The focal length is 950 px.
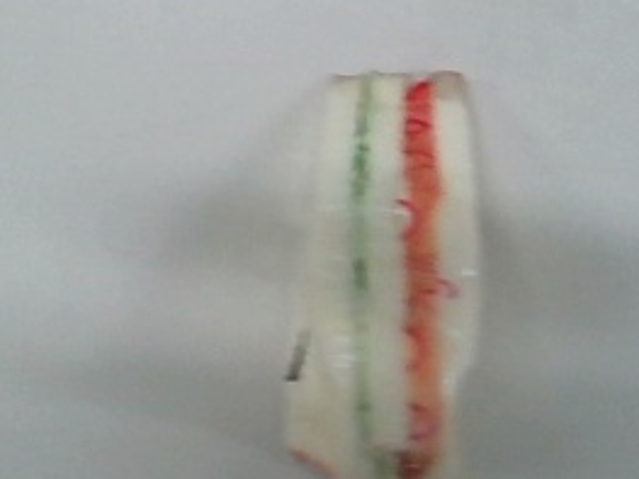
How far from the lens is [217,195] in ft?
1.14

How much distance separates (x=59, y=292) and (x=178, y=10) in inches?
4.55

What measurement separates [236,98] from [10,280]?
0.365ft

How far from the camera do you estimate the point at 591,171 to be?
0.34 m

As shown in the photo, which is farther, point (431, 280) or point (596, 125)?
point (596, 125)

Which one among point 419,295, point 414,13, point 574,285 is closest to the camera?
point 419,295

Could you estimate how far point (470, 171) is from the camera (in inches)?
12.29

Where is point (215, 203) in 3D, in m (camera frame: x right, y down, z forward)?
(-0.039, -0.014, 0.347)

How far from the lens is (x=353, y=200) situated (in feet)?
0.96

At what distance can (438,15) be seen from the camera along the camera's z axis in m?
0.33

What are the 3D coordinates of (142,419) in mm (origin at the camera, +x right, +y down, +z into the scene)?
(-70, 70, 368)

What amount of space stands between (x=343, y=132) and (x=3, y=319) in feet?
0.50

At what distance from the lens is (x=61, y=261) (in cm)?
35.2

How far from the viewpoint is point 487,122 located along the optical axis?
340 millimetres

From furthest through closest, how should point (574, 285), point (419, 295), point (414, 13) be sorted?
1. point (574, 285)
2. point (414, 13)
3. point (419, 295)

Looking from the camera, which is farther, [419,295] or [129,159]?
[129,159]

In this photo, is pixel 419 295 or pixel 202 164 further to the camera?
pixel 202 164

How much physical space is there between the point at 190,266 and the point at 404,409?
0.350 feet

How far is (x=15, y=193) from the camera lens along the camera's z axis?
1.135ft

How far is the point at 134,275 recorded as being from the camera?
1.161 ft

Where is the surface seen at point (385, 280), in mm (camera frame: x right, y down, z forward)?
(19, 12, 287)

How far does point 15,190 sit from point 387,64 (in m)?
0.14
